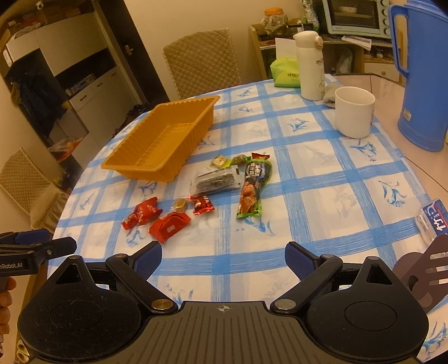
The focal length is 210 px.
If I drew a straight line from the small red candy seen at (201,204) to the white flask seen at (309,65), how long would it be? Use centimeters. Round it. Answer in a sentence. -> distance from the small red candy seen at (201,204) to the white flask seen at (309,65) is roughly 41 cm
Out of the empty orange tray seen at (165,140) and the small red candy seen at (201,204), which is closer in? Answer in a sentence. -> Weighing the empty orange tray seen at (165,140) against the small red candy seen at (201,204) for camera distance, the nearer is the small red candy.
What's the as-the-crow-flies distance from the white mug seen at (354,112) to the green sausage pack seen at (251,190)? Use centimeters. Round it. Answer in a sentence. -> In the real scene, the white mug seen at (354,112) and the green sausage pack seen at (251,190) are separated by 24 cm, point to point.
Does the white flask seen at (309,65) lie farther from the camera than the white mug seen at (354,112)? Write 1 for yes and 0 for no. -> 1
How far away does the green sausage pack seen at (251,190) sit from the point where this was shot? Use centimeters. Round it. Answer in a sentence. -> The distance from the camera to the green sausage pack seen at (251,190) is 31 cm.
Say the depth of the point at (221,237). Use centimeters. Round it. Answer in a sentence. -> From the viewpoint of this photo, the point at (221,237) is 30 cm away.
